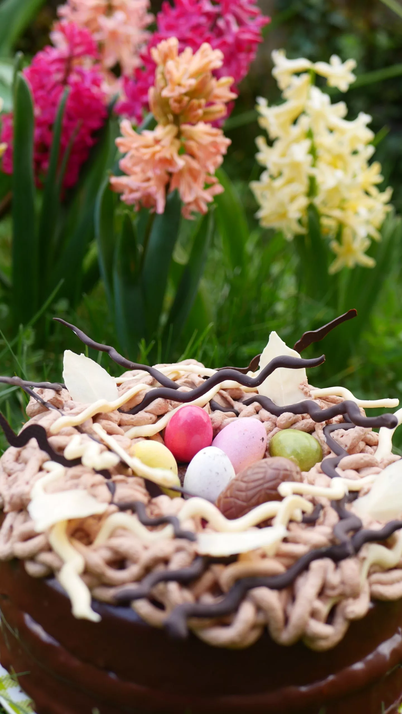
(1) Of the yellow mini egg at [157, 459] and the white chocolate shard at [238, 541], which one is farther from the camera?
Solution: the yellow mini egg
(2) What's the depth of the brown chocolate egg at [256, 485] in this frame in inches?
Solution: 17.8 in
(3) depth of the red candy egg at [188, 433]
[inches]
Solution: 19.8 in
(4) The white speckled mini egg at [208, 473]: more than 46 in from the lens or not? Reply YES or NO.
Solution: NO
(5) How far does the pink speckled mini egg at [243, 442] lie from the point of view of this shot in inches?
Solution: 19.7 in
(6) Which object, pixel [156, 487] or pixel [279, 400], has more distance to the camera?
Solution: pixel [279, 400]
